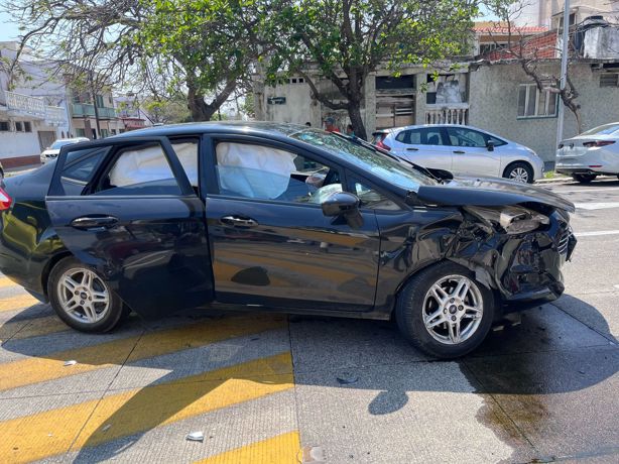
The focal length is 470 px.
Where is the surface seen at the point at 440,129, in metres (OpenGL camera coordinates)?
(2.96, 2.32, -10.69)

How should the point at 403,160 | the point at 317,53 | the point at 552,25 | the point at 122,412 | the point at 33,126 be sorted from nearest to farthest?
1. the point at 122,412
2. the point at 403,160
3. the point at 317,53
4. the point at 552,25
5. the point at 33,126

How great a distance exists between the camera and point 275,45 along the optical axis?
1245 centimetres

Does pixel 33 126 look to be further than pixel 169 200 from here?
Yes

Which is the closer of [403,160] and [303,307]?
[303,307]

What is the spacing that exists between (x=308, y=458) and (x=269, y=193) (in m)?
1.82

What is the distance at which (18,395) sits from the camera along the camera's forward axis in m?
3.16

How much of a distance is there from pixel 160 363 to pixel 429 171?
9.32ft

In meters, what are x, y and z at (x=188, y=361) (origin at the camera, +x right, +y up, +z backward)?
(-0.90, -0.96, -3.48)

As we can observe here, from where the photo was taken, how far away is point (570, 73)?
1728 cm

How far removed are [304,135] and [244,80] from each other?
44.9 ft

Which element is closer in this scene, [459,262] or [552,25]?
[459,262]

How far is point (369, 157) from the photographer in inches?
151

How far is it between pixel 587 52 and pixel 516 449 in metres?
19.4

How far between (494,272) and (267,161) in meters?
1.82

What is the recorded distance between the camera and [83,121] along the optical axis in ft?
161

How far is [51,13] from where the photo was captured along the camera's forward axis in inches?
602

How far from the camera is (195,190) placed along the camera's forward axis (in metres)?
3.52

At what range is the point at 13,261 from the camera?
3957 millimetres

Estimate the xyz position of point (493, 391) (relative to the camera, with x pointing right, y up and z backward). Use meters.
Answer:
(1.15, -1.00, -2.95)

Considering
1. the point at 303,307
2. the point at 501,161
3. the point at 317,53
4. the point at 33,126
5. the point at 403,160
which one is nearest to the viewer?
the point at 303,307

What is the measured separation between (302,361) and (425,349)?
2.87 feet

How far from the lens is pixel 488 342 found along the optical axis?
356 cm
